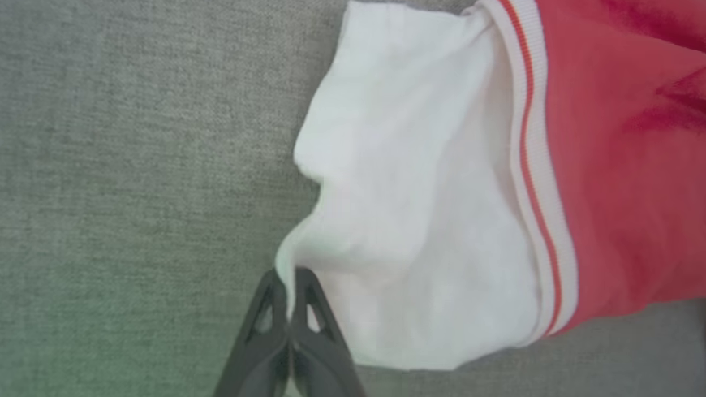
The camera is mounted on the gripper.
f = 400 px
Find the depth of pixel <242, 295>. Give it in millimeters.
107 mm
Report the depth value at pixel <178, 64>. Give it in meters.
0.101 m
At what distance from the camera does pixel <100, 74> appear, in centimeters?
9.3 cm
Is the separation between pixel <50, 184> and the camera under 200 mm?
yes
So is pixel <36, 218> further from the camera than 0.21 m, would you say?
no
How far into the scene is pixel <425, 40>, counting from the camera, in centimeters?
12.1 cm
